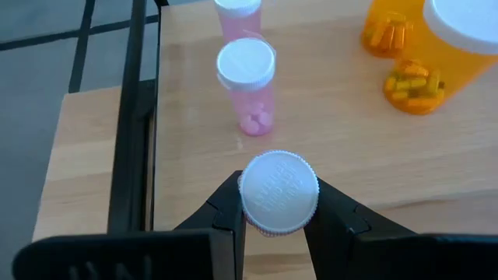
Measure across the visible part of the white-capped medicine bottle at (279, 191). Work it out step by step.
Physical span ≈ 2.8 cm
Opposite edges: (271, 151), (288, 232)
Apparent span = √((288 − 271)² + (232 − 151)²) = 83 px
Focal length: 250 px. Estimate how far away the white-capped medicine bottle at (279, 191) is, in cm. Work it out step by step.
Depth = focal length × physical span ÷ apparent span = 250 × 2.8 ÷ 83 = 8.4 cm
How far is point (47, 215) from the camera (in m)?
0.319
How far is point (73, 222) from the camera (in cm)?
31.1
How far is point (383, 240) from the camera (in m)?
0.048
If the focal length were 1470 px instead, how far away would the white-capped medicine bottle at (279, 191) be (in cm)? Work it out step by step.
Depth = focal length × physical span ÷ apparent span = 1470 × 2.8 ÷ 83 = 49.6 cm
